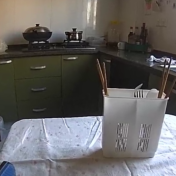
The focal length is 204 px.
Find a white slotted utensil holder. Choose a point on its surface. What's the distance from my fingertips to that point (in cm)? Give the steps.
Where the fingertips would meet: at (98, 160), depth ≈ 13.1 cm
White slotted utensil holder: at (134, 121), depth ≈ 45.0 cm
Forward = object depth - fingertip depth = 45.0 - 13.1 = 31.9 cm
Right of the fingertips ≈ 8.1 cm
Down from the fingertips ≈ -0.4 cm
Distance = √(forward² + right² + down²) = √(31.9² + 8.1² + (-0.4)²) = 32.9 cm
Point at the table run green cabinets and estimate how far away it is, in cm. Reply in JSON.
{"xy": [37, 86], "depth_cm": 197.0}
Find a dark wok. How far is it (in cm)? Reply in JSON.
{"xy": [37, 35], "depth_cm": 193.4}
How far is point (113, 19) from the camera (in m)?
2.553
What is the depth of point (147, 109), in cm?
43.8
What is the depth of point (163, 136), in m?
0.595
